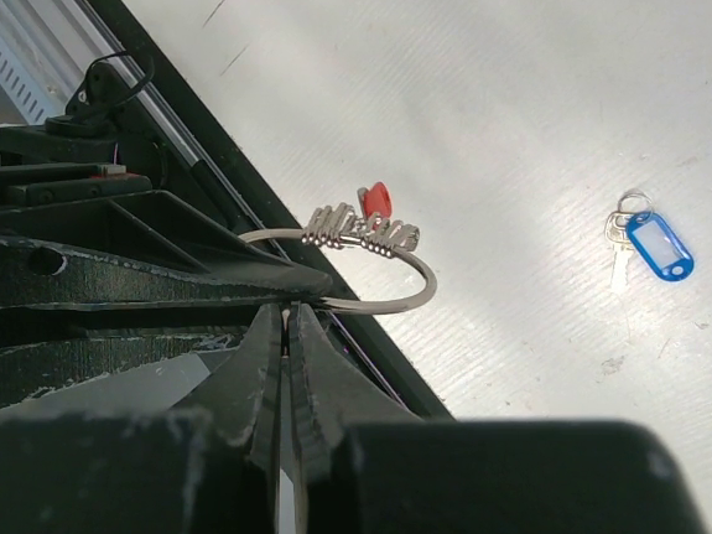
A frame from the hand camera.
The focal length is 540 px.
1. The blue key @ [659, 247] — how far ahead of the fingertips along the approach axis? (in centimeters) Use a full sentence.
Along the gripper's pointing direction, the blue key @ [659, 247] lies ahead of the fingertips by 13.2 cm.
2. Should the hand be moved left or right to match up with the red key @ [374, 200]? Use a full sentence.
To reach the red key @ [374, 200], the hand has to go right.
3. What's the along-axis gap between the gripper tips and the red key @ [374, 200]? (in centimeters) Use a full sentence.
The forward offset of the red key @ [374, 200] from the gripper's fingertips along the tool axis is 19.9 cm.
4. How far to the left or right of where the gripper is pointing is the blue key @ [659, 247]? (in centimeters) Use a full sentence.
The side offset from the fingertips to the blue key @ [659, 247] works out to 23.5 cm to the right.
